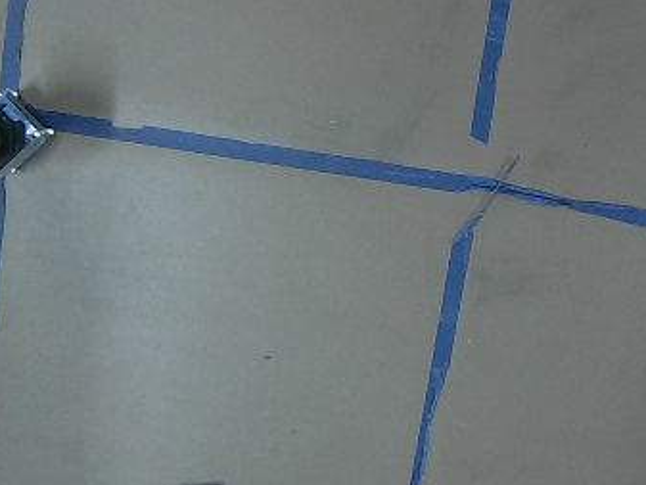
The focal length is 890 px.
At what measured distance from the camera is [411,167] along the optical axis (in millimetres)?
457

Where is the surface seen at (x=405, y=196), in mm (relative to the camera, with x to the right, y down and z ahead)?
(43, -24, 460)

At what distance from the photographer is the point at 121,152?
0.471 meters

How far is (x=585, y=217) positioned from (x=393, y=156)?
4.13 inches

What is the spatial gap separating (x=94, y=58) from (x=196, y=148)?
0.068 meters

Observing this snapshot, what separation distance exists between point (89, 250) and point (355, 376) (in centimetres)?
15.4

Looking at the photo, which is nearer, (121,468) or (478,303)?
(478,303)

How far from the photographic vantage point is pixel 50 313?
19.27 inches

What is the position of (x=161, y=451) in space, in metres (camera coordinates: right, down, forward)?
(-0.085, 0.111, 0.497)

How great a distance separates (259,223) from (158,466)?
0.144 m

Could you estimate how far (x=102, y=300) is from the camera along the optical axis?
0.485 m

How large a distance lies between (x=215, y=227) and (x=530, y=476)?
0.704 feet

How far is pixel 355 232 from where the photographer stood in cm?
46.6

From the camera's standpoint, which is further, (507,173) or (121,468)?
(121,468)

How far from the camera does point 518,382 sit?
1.547ft

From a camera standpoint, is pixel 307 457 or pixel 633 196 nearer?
pixel 633 196

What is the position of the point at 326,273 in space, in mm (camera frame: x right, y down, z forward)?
(2, 16, 471)

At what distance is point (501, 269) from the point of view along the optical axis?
1.515 feet

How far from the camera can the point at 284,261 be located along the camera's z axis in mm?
472

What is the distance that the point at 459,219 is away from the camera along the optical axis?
459 millimetres

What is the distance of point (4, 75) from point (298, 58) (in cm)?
15.0
